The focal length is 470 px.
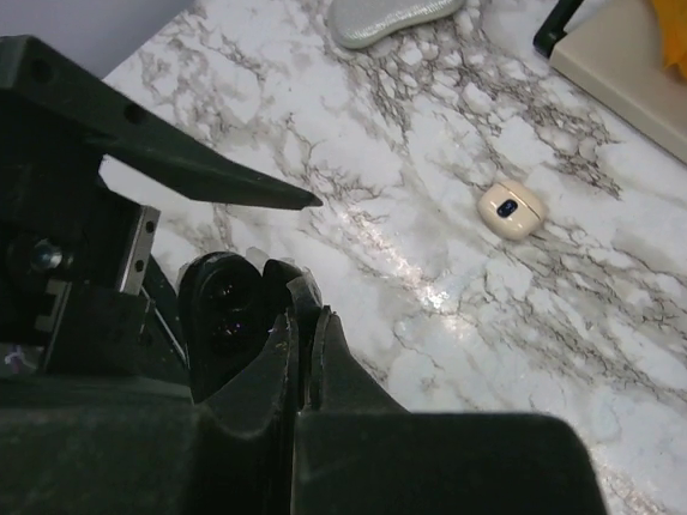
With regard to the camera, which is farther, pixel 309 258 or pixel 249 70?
pixel 249 70

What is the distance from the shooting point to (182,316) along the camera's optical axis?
0.144 m

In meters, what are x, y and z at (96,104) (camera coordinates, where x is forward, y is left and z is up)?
(0.168, 0.090, 0.055)

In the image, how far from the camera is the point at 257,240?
0.490 m

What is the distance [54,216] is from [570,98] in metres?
0.455

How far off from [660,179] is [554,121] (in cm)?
10.5

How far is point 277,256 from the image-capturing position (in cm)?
47.9

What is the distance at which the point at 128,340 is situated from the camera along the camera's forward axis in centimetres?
21.4

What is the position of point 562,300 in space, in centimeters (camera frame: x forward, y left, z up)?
(40.5, -18.7, -3.6)

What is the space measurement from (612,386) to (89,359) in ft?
1.229

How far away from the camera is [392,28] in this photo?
1.689 feet

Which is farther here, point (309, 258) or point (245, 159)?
point (245, 159)

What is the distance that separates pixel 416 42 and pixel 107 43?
1.352 feet

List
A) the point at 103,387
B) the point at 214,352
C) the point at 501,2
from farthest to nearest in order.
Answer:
1. the point at 501,2
2. the point at 103,387
3. the point at 214,352

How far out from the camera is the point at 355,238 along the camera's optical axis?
1.527 feet

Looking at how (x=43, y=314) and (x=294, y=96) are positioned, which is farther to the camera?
(x=294, y=96)

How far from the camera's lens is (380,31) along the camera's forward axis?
1.689 feet

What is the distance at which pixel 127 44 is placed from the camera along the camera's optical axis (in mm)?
632

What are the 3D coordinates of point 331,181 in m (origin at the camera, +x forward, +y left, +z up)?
(0.491, 0.013, 0.079)

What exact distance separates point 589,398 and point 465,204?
0.644 ft

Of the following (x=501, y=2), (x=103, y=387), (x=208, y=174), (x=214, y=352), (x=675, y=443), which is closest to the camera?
(x=214, y=352)

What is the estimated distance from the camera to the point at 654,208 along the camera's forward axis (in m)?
0.410

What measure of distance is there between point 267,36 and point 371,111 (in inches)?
7.05
